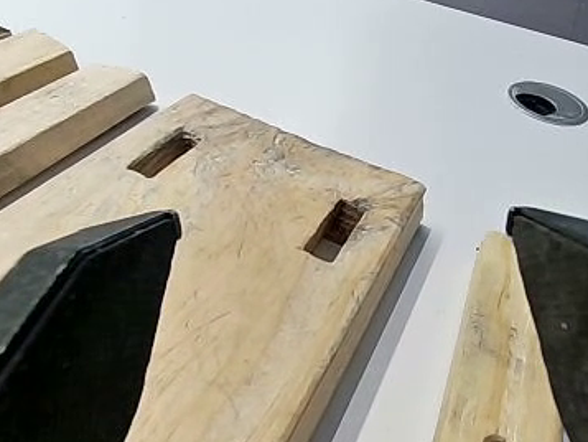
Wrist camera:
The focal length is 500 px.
The camera is separated from the point at x=447, y=322 by 8.1 inches.
From the point at x=285, y=2 to the point at x=2, y=56 it is 9.2 inches.
The photo places the point at x=366, y=276 at a depth of 7.4 inches.
Of the point at x=313, y=198 and the point at x=208, y=116, the shallower in depth is the point at x=313, y=198.
The depth at the point at x=285, y=2 is 17.2 inches.
Out of the point at x=2, y=56 and the point at x=483, y=419, the one further from the camera is the point at x=2, y=56.
The segment joining the point at x=483, y=419 and the point at x=313, y=198 has a length of 4.2 inches.
The actual distance between the point at x=366, y=276 and the point at x=208, y=116 is close to 4.9 inches.
